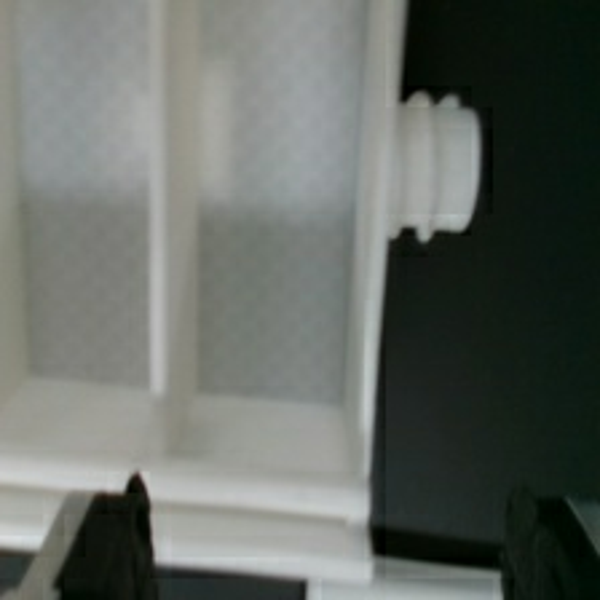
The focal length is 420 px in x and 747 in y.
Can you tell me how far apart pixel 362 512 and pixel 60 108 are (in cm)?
12.9

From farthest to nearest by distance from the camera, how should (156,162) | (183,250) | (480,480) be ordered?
(480,480) > (183,250) > (156,162)

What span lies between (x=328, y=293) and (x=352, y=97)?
0.041 metres

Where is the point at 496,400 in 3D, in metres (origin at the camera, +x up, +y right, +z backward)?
(-0.023, 0.076, -0.168)

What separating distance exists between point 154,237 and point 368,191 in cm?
6.3

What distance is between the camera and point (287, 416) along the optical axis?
16.2 centimetres

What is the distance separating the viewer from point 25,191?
0.508ft

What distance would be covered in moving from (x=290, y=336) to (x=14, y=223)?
0.102m

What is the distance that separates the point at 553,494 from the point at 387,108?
12.5 centimetres

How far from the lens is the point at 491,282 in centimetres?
16.1

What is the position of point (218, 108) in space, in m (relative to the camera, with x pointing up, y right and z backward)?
(0.037, -0.030, -0.150)

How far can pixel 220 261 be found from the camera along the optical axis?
0.159m

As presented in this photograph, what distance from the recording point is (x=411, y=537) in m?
0.178

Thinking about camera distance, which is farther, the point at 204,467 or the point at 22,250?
the point at 22,250

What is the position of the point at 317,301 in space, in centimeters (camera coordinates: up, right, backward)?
(-0.1, 0.5, -16.1)

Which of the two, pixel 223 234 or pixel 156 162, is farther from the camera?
pixel 223 234

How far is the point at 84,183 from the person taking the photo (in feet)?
0.507

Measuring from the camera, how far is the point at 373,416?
0.555ft

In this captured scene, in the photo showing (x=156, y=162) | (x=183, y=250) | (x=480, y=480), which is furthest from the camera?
(x=480, y=480)

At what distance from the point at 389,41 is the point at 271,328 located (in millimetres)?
77

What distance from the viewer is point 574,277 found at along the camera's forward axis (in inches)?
6.31

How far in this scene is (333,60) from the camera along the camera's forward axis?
14.8 centimetres

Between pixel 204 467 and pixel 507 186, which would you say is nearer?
pixel 204 467
